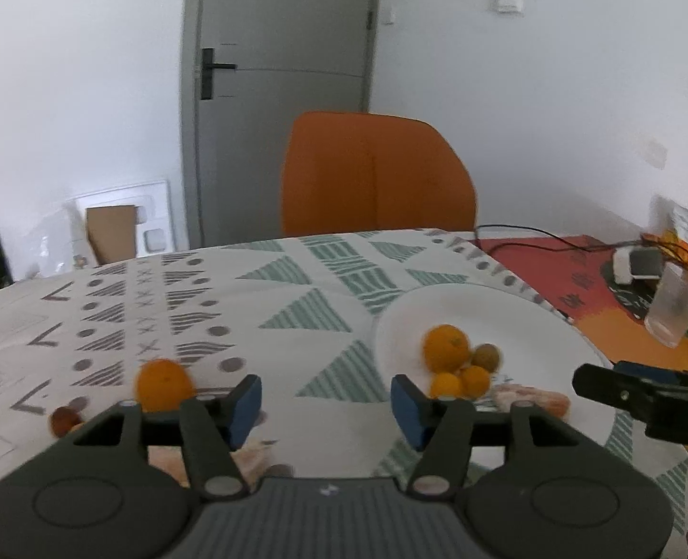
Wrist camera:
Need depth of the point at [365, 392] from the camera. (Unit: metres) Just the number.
0.251

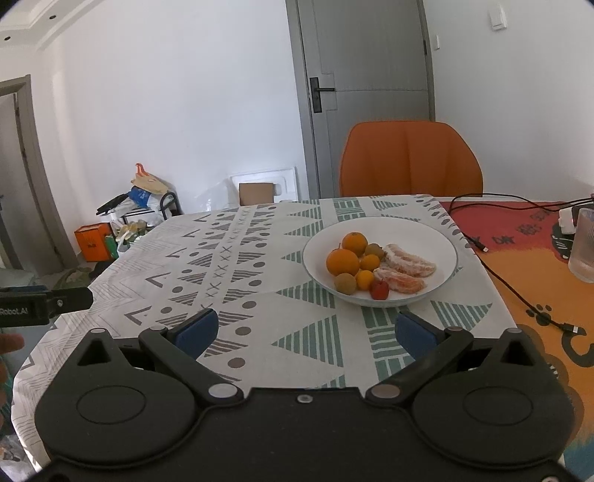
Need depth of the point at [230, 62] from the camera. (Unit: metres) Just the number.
1.485

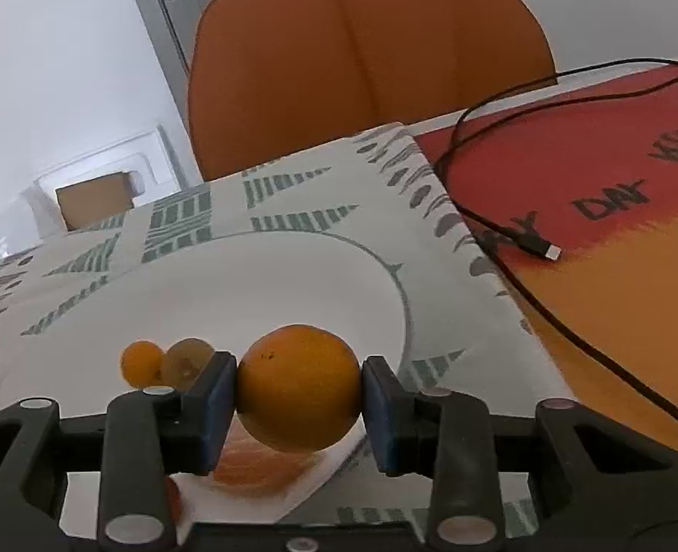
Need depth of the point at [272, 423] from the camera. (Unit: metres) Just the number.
0.123

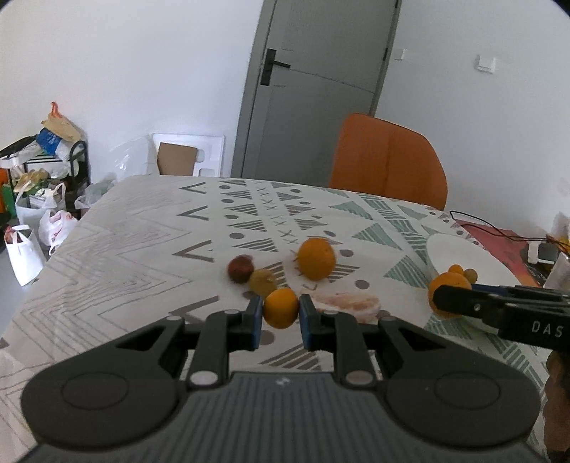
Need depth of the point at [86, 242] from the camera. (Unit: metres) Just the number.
0.243

